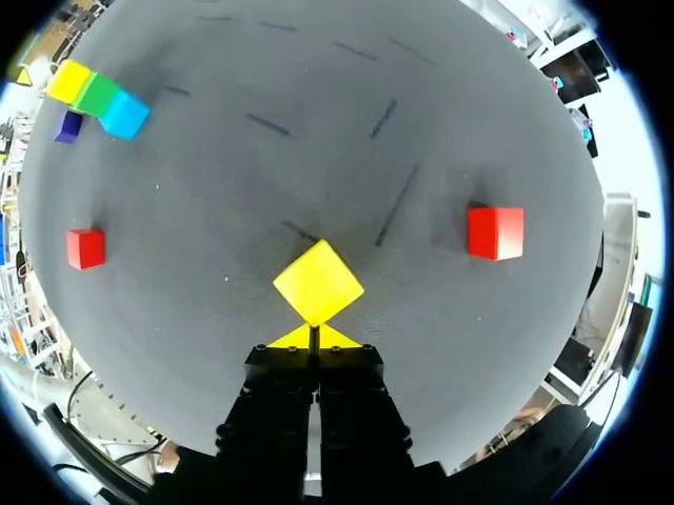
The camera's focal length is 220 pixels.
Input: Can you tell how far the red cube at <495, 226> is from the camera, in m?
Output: about 0.097 m
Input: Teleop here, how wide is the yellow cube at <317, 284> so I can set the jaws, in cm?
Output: about 3.2 cm
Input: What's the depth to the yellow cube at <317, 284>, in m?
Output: about 0.099 m
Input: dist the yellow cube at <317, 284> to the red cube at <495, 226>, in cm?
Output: about 10.3 cm
